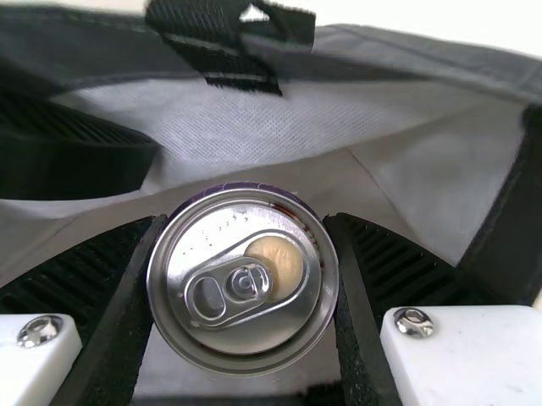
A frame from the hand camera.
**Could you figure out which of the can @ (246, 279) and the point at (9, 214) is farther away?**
the point at (9, 214)

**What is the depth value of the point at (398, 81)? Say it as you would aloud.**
nine centimetres

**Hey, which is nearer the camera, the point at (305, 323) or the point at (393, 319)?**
the point at (393, 319)

